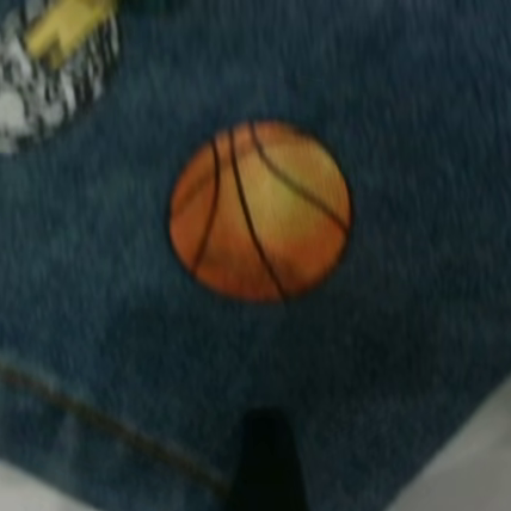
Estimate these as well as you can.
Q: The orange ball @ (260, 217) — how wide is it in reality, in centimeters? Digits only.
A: 2.5
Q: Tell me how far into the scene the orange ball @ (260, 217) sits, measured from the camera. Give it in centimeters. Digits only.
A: 10.3
